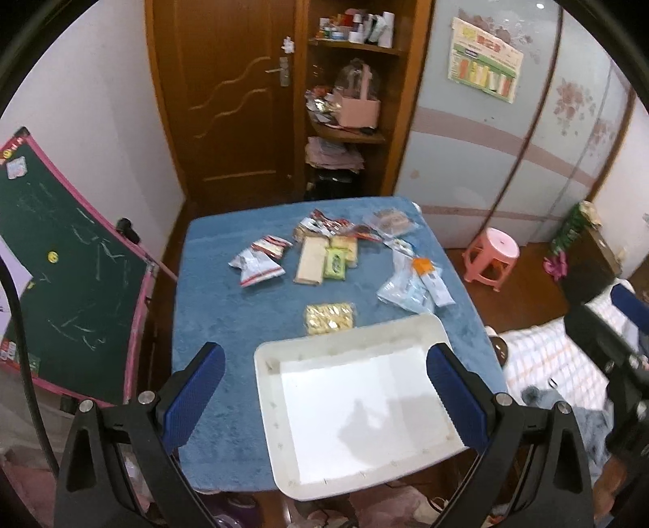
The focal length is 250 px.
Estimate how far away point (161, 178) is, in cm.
121.6
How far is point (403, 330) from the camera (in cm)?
43.3
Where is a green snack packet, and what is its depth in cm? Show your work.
Location: (334, 265)
Endpoints: (334, 278), (336, 248)
Size in the image = sqrt((336 - 334)**2 + (278 - 248)**2) = 30 px
True size ~ 6.5 cm
Distance from the camera = focal length * true size / size in the image = 250 * 6.5 / 30 = 54.2 cm
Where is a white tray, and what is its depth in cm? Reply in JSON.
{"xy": [355, 413], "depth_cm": 37.9}
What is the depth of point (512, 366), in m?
0.537
